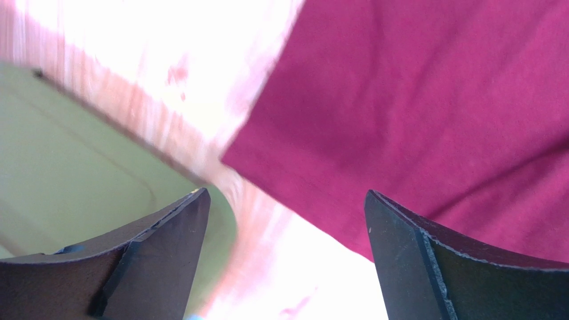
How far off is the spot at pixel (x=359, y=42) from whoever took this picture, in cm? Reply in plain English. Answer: The spot at pixel (x=359, y=42) lies at roughly 19.6 cm from the camera.
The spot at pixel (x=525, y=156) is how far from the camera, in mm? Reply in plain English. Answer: The spot at pixel (x=525, y=156) is at a depth of 184 mm.
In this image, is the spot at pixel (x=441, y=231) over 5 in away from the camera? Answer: no
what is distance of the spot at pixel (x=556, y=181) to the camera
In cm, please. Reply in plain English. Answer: The z-distance from the camera to the spot at pixel (x=556, y=181) is 18.3 cm.
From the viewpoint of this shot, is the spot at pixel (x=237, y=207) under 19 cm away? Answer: no
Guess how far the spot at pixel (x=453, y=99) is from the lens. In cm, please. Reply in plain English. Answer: The spot at pixel (x=453, y=99) appears at a camera distance of 18.8 cm.
